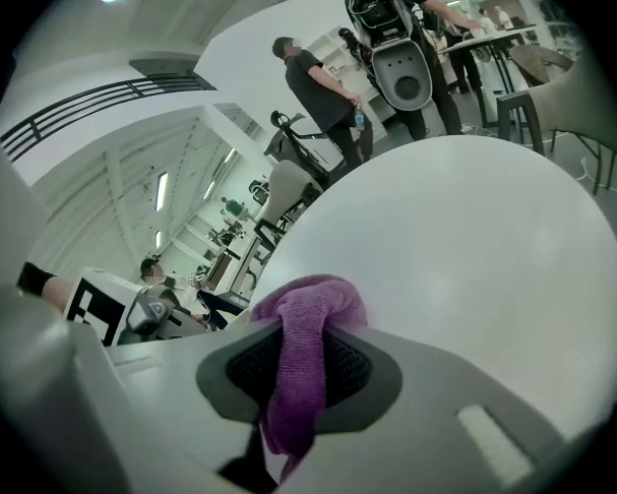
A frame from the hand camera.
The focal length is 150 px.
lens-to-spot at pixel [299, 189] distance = 91.1 cm.
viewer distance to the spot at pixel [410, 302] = 11.9 cm.
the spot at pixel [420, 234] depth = 14.5 cm.
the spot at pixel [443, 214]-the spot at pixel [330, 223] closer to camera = The spot at pixel [443, 214].
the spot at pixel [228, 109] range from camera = 223.1 cm.
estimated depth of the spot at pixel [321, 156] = 172.2 cm.
